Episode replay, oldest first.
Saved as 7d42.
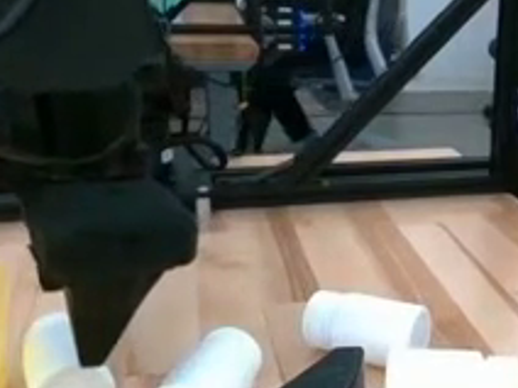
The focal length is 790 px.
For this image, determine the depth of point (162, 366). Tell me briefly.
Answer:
The range from the camera to point (162, 366) is 19.3 inches.
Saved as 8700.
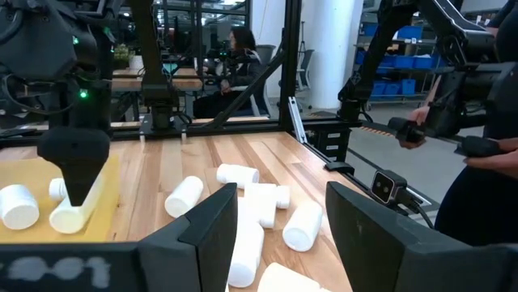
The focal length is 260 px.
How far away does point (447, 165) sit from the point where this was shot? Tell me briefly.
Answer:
Point (447, 165) has a depth from the camera of 97.2 inches.
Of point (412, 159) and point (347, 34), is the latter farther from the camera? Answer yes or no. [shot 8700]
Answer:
Yes.
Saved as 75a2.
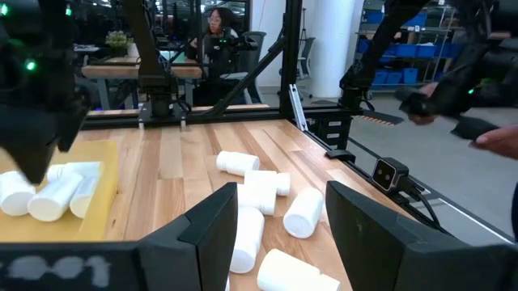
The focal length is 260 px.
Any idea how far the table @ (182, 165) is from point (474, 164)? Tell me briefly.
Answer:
distance from the table @ (182, 165) to point (474, 164) is roughly 107.1 inches
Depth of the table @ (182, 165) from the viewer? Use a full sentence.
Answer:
The z-distance from the camera to the table @ (182, 165) is 19.9 inches.
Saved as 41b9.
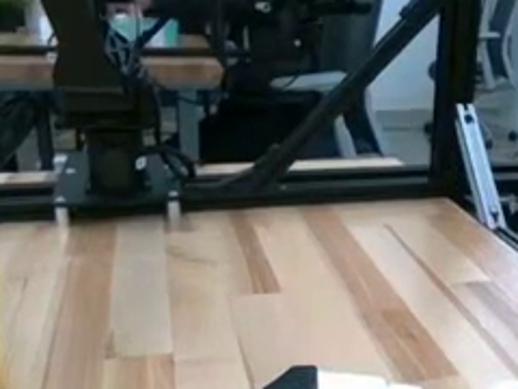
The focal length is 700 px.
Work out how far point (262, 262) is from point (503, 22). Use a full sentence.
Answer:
A string stretched from point (262, 262) to point (503, 22) would measure 131.7 inches.
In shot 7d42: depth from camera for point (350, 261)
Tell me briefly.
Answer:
From the lens, point (350, 261) is about 24.8 inches away.
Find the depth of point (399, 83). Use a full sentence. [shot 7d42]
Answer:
The estimated depth of point (399, 83) from the camera is 29.4 inches.
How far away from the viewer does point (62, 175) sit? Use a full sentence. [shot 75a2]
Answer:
From the look of it, point (62, 175) is 15.4 inches from the camera.
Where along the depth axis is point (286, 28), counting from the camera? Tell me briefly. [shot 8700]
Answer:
The range from the camera to point (286, 28) is 28.6 inches.
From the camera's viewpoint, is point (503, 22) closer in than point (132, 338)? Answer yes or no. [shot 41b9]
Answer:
No.
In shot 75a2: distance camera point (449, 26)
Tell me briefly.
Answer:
The distance from the camera to point (449, 26) is 154.2 inches.
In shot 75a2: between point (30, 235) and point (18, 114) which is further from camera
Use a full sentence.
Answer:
Of point (30, 235) and point (18, 114), the more remote from the camera is point (30, 235).
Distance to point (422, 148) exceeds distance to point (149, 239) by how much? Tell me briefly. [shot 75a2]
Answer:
The range offset of point (422, 148) beyond point (149, 239) is 98.0 inches.
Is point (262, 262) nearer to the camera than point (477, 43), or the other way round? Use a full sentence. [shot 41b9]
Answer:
Of point (477, 43) and point (262, 262), nearest the camera position is point (262, 262).
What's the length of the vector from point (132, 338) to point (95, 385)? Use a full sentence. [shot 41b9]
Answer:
The actual distance between point (132, 338) and point (95, 385) is close to 2.4 inches.
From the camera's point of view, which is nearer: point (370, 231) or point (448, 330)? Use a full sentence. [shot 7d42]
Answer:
Between point (370, 231) and point (448, 330), the lens is nearest to point (448, 330).
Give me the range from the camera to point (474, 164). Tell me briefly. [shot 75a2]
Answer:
The camera's distance to point (474, 164) comes out to 90.4 inches.
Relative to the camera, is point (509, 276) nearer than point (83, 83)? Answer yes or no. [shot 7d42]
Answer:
No.
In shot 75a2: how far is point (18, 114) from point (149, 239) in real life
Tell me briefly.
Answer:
From point (149, 239) to point (18, 114) it is 10.6 inches.
